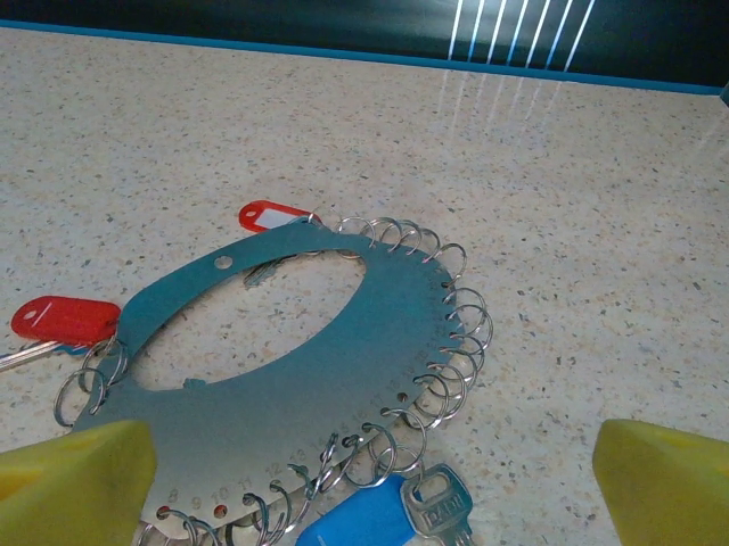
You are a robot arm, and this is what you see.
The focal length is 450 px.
> Say the move that gets the fingers lined up with the blue tag at pixel (359, 521). Report lengths in inches. Positive means right and up.
[-0.2, -2.7]
> The red tag at pixel (63, 319) on the left side of the tool? (Y/N)
Y
> How far does the TCP still need to travel forward to reach the level of the blue tag at pixel (359, 521) (inches)?
1.2
